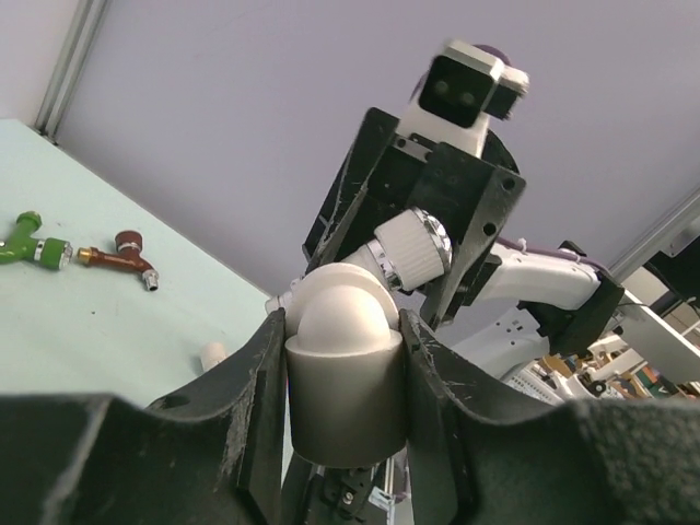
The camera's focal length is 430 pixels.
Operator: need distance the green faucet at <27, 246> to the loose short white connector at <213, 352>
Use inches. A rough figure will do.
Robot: The distance is about 10in.
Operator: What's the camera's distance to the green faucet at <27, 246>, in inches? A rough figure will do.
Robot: Looks like 21in.
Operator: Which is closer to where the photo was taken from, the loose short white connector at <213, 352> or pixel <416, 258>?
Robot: Pixel <416, 258>, it seems.
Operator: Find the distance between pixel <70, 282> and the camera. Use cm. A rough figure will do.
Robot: Around 56cm.
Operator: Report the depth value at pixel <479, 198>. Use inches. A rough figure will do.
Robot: I'd estimate 10in.
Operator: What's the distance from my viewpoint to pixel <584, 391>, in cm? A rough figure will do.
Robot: About 137cm.
